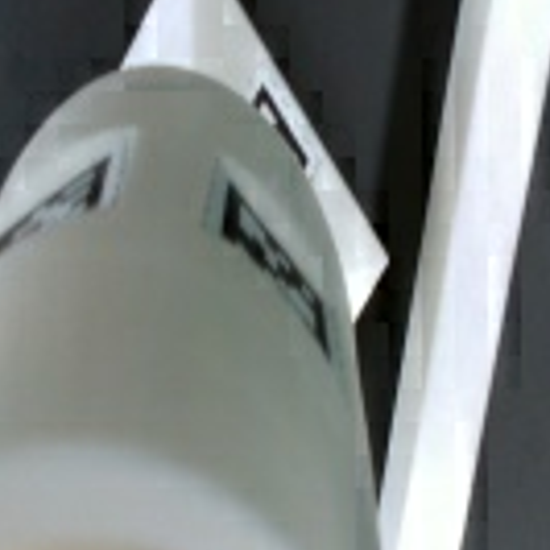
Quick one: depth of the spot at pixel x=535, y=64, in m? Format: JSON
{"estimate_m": 0.186}
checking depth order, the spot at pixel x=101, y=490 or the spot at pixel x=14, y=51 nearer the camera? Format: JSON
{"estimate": "spot at pixel x=101, y=490"}
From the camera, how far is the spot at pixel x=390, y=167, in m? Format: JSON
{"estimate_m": 0.222}
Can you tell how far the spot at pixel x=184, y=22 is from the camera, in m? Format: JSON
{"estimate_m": 0.205}
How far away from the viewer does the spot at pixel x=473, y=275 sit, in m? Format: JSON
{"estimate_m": 0.195}
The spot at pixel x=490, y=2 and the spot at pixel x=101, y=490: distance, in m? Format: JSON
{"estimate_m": 0.151}
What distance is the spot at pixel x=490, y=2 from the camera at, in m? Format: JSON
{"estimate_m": 0.185}
